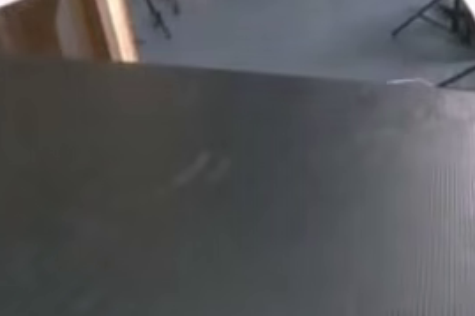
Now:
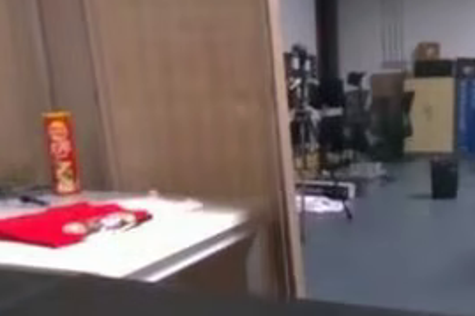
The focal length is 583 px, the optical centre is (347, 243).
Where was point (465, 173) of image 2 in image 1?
out of view
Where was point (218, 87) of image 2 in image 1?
out of view
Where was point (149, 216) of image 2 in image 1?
out of view
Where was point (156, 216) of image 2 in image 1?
out of view
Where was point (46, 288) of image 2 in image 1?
out of view
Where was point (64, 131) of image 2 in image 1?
out of view
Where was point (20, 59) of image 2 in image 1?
out of view
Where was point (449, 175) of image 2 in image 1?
out of view
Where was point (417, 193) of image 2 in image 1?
out of view
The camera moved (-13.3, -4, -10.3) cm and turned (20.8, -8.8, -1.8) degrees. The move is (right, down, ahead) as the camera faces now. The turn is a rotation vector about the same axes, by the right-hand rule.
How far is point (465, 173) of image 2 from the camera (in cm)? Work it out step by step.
In image 1: out of view, so can't triangulate
Depth ~ 640.6 cm
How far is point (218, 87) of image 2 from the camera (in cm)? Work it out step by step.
In image 1: out of view, so can't triangulate
Depth ~ 155.4 cm
